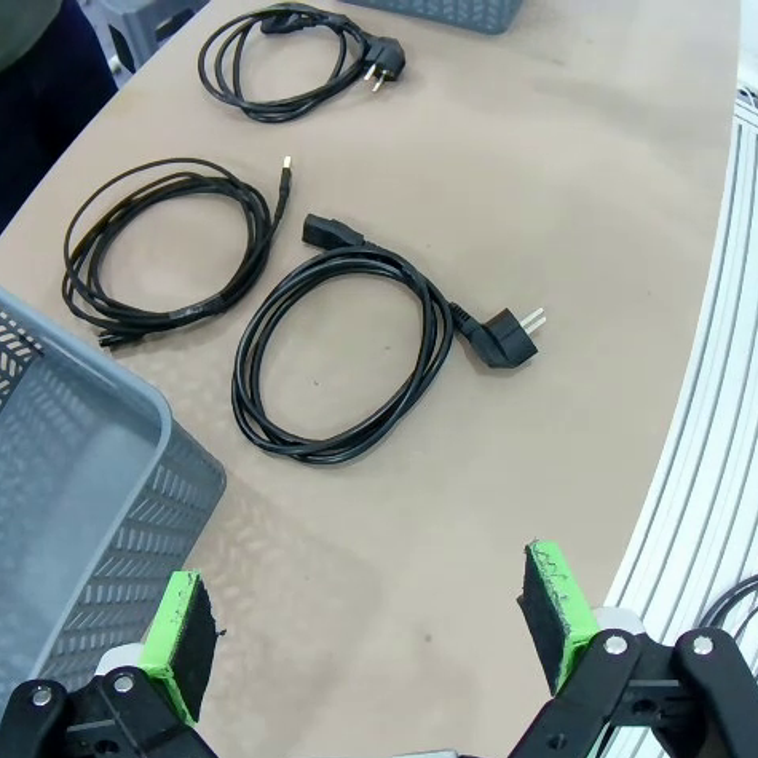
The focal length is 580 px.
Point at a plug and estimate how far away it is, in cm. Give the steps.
Pixel: (500, 342)
Edge pixels: (496, 367), (498, 313)
Size in the image = √((498 − 496)² + (367 − 313)²) = 54 px
Real size ≈ 3.6 cm
Distance from the camera = focal length × real size / size in the image = 580 × 3.6 / 54 = 38.7 cm
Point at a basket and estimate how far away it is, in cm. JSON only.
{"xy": [71, 490], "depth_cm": 38.3}
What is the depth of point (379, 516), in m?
0.367
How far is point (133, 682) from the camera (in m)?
0.088
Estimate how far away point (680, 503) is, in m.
0.495
